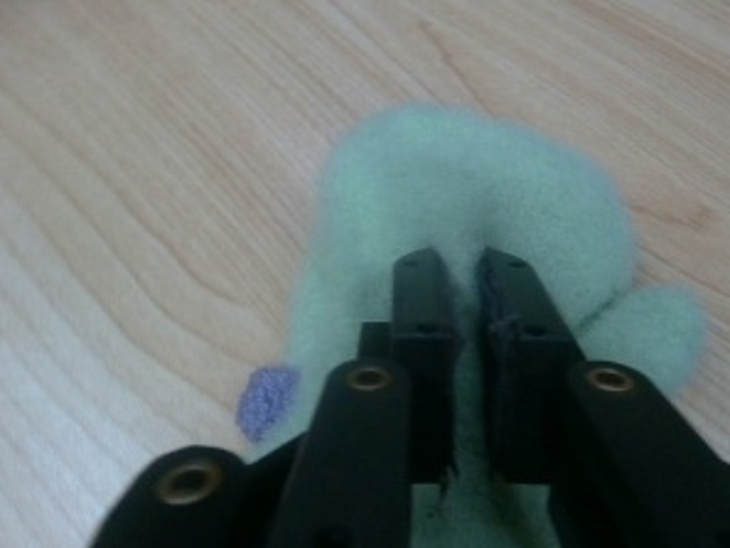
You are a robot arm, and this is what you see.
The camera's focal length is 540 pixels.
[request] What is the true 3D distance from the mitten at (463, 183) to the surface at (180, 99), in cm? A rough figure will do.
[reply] 9 centimeters
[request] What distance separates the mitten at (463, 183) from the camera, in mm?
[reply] 98 millimeters
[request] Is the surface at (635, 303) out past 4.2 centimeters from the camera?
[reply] yes
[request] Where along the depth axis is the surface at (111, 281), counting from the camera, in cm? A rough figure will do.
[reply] 13 centimeters
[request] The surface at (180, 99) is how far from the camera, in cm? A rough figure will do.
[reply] 15 centimeters
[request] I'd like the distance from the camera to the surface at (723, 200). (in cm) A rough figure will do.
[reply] 13 centimeters
